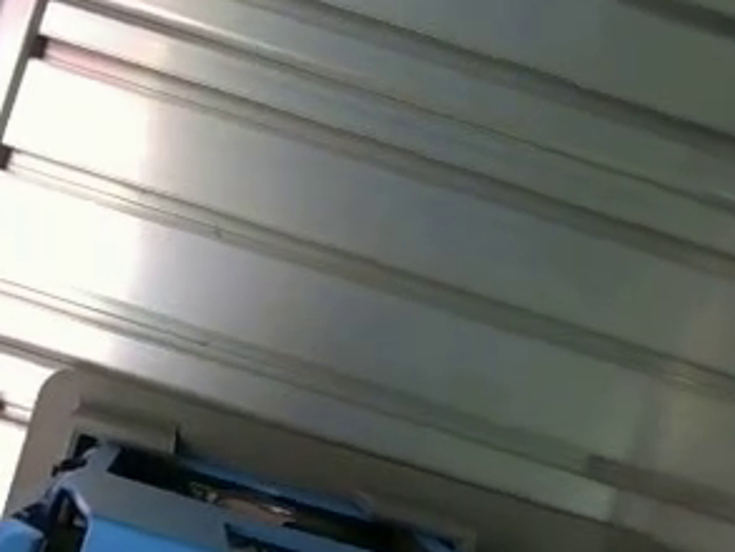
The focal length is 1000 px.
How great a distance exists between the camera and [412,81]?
34.8 cm

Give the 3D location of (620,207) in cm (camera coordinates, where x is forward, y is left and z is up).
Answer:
(35.8, -8.6, 2.4)

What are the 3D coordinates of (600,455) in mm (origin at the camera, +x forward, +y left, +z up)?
(353, -79, -62)

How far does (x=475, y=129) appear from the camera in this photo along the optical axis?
351 millimetres

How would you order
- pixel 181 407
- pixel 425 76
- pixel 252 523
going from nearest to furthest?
pixel 252 523 < pixel 181 407 < pixel 425 76

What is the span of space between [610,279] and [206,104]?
151 mm

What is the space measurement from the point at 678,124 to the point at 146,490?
0.238m

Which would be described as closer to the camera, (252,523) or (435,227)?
(252,523)

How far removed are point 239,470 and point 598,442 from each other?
0.124 meters

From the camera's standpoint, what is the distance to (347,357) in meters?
0.340

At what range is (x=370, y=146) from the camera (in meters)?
0.345

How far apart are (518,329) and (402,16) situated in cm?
11.5

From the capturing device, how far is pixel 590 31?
35.9 centimetres

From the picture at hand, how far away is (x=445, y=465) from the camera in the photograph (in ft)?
1.128

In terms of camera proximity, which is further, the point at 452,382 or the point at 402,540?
the point at 452,382

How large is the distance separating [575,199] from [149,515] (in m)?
0.216

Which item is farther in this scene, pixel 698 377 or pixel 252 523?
pixel 698 377

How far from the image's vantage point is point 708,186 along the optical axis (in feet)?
1.194

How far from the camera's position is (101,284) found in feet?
1.073

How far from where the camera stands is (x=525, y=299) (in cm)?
35.1

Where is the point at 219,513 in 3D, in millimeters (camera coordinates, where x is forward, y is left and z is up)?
(217, 33, -53)

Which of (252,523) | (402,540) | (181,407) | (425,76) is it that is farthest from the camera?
(425,76)

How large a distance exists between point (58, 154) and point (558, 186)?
17.1 centimetres
